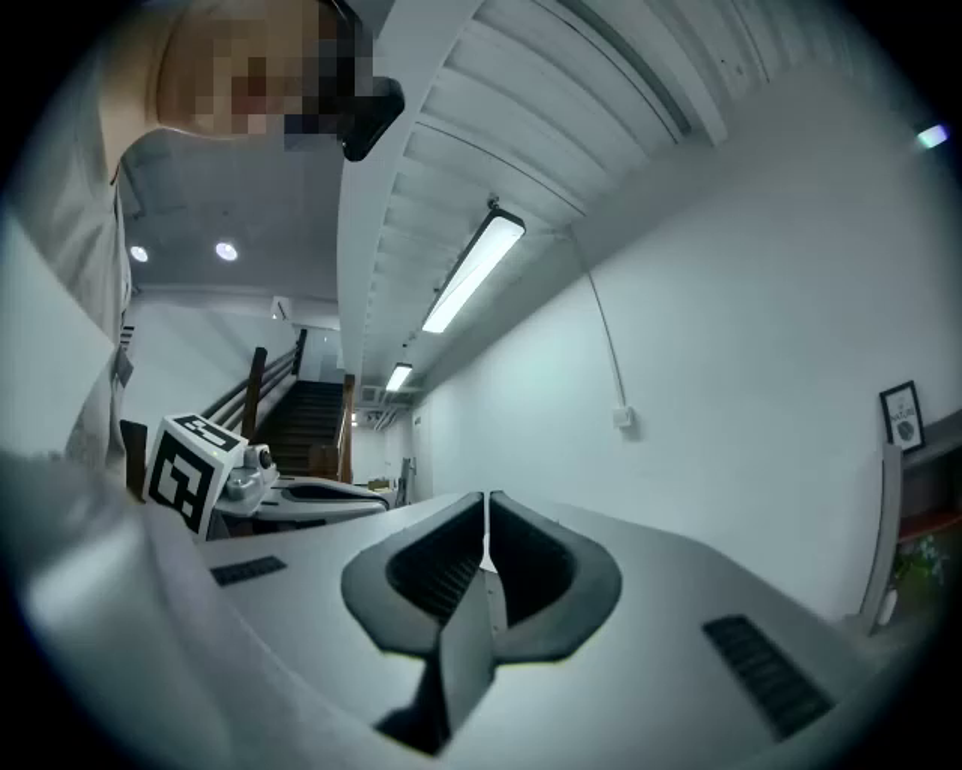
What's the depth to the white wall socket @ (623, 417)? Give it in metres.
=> 0.942 m or so.
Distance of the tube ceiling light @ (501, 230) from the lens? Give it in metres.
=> 0.976 m from the camera.
